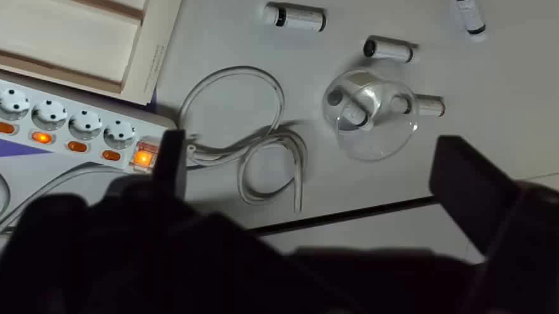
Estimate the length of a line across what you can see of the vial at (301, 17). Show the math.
Actual span ≈ 8.5 cm
Opposite edges: (262, 13), (325, 21)
Span in pixels = √((325 − 262)² + (21 − 13)²) = 64 px
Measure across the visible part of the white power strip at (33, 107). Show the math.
Actual span ≈ 8.1 cm
Opposite edges: (24, 144), (40, 80)
Span in pixels = √((40 − 24)² + (144 − 80)²) = 66 px
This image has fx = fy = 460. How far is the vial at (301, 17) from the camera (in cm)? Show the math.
Distance from the camera = focal length × actual span ÷ span in pixels = 460 × 8.5 ÷ 64 = 61.1 cm
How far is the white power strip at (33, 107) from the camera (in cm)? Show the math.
Distance from the camera = focal length × actual span ÷ span in pixels = 460 × 8.1 ÷ 66 = 56.5 cm
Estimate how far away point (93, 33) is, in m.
0.553
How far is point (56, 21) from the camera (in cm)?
53.8
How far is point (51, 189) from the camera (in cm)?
61.9
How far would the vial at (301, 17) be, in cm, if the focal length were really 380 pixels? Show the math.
Distance from the camera = focal length × actual span ÷ span in pixels = 380 × 8.5 ÷ 64 = 50.5 cm
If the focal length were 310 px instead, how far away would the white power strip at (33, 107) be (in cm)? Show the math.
Distance from the camera = focal length × actual span ÷ span in pixels = 310 × 8.1 ÷ 66 = 38.0 cm
